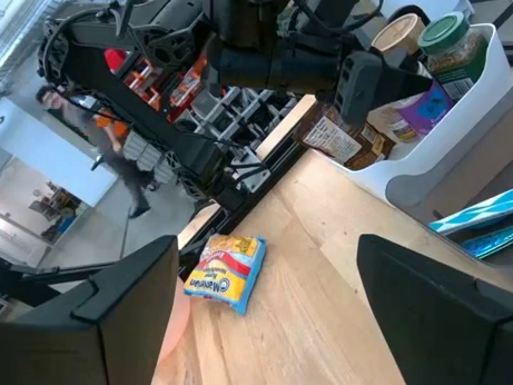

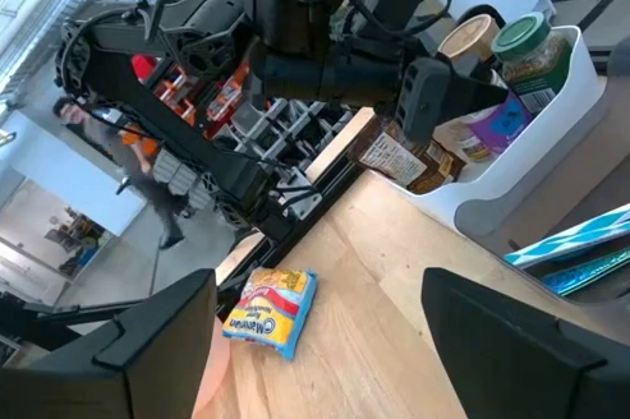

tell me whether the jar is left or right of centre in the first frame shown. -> right
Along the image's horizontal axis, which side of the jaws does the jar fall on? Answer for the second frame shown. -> right
